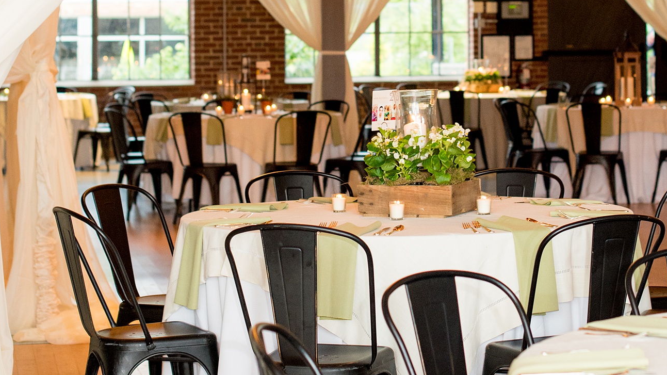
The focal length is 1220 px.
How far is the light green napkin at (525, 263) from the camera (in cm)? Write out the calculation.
Endpoints: (509, 216), (556, 310)
Real span ≈ 37.2 cm
Span in the image = sqrt((556 - 509)^2 + (310 - 216)^2) = 105 px
Depth = focal length * real span / span in the image = 1220 * 37.2 / 105 = 432.2 cm
